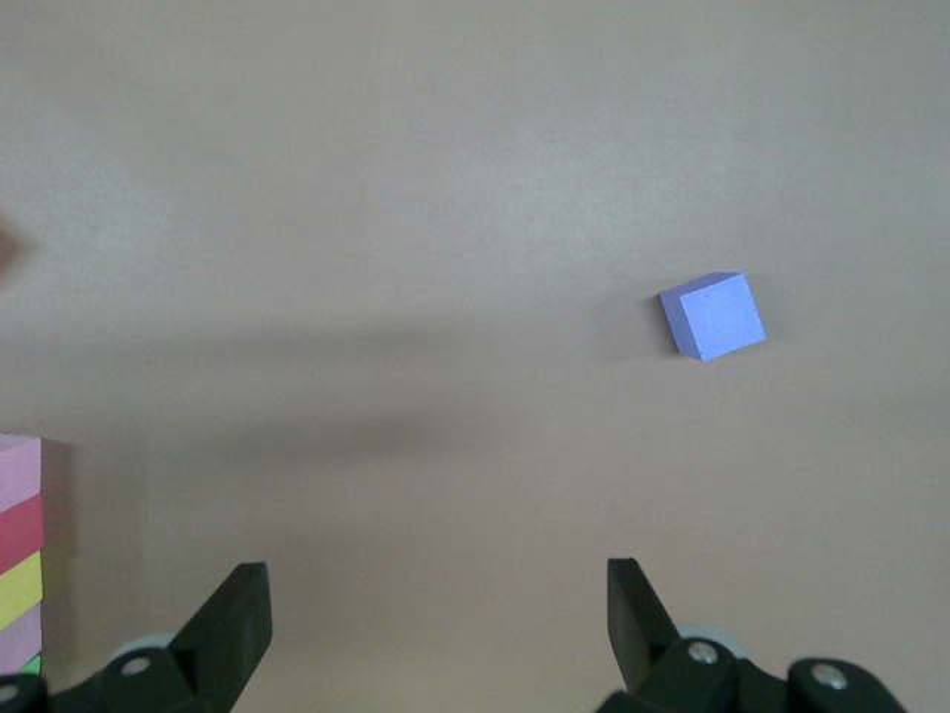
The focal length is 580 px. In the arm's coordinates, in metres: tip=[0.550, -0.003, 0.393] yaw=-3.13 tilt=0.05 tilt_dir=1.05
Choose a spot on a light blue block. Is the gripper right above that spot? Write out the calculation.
Light blue block: pixel (714, 320)
Where the gripper would land: (473, 355)
Offset right in the image ~ 0.210 m
Offset up in the image ~ 0.038 m
Image right, in the arm's axes = (cos(yaw), sin(yaw)) = (cos(-3.13), sin(-3.13)) = (-1.000, -0.012)
Image up, in the arm's axes = (-sin(yaw), cos(yaw)) = (0.012, -1.000)
Move = offset right * image right + offset up * image up = 0.210 * (-1.000, -0.012) + 0.038 * (0.012, -1.000) = (-0.210, -0.041) m
Target = tip + move = (0.550, -0.003) + (-0.210, -0.041) = (0.340, -0.044) m
Distance to move = sqrt((-0.210)**2 + (-0.041)**2) = 0.214 m
Lined up (within 0.02 m)? 0.214 >= 0.02, so no
